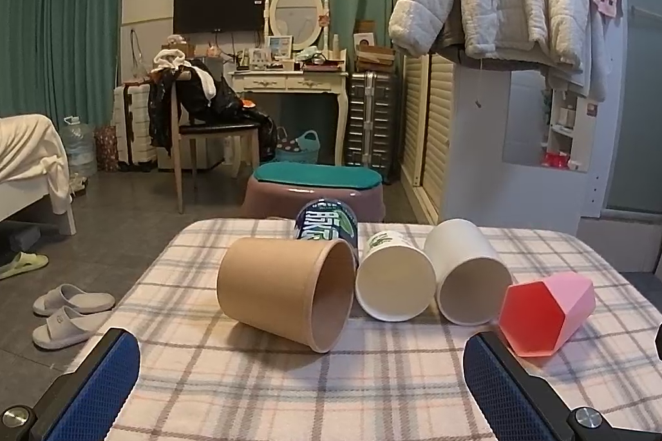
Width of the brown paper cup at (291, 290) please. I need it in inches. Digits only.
2.9
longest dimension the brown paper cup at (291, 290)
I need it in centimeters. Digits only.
11.6
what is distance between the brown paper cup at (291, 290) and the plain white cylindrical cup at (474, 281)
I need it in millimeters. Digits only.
159
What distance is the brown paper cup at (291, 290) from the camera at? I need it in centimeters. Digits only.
27.9
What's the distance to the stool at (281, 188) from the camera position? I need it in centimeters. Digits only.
88.9
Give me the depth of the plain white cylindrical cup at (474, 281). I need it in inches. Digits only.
12.4
